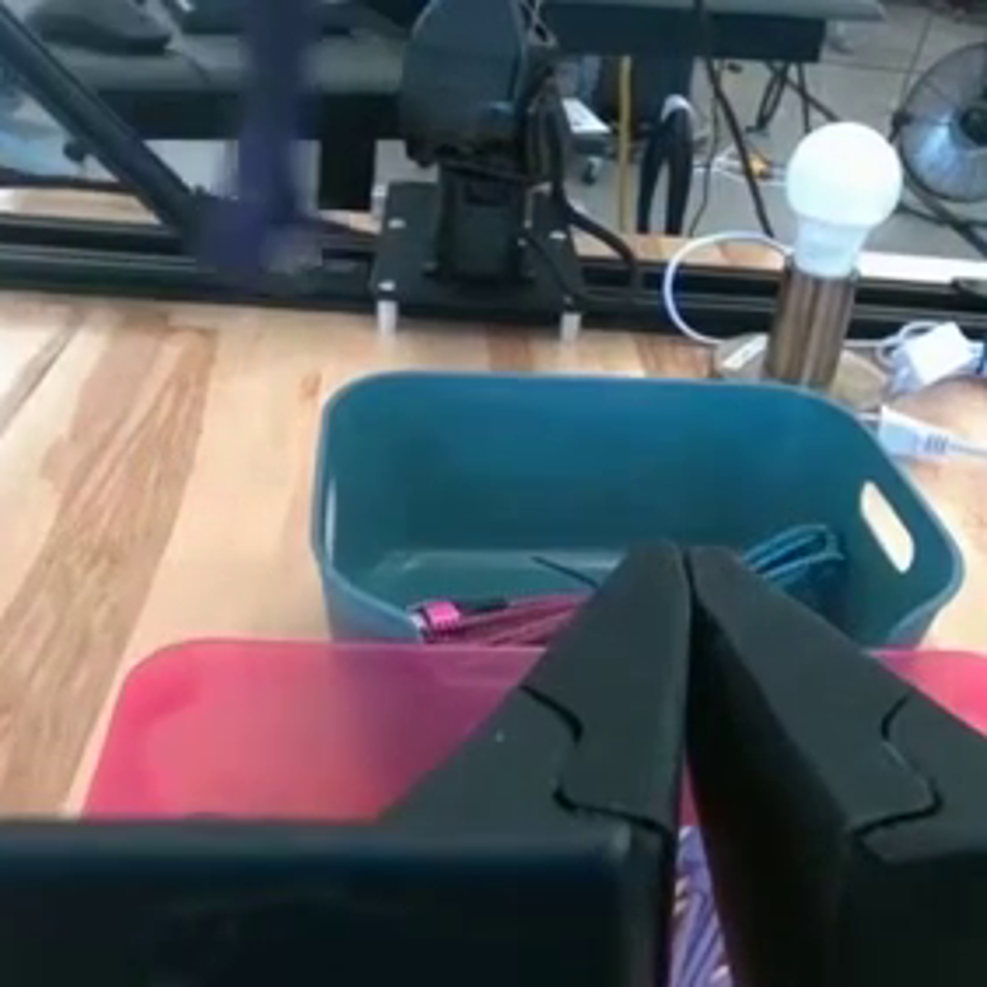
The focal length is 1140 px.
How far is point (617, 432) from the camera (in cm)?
43.5
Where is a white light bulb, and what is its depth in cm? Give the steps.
Position in the image: (841, 176)
Opposite edges: (845, 124), (845, 274)
Span in pixels = 274 - 124 = 150 px
Physical span ~ 7.4 cm
Depth = focal length * physical span / span in pixels = 1140 * 7.4 / 150 = 56.2 cm
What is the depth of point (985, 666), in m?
0.325
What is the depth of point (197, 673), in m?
0.299
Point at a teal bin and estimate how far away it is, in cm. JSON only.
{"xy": [498, 477], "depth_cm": 43.6}
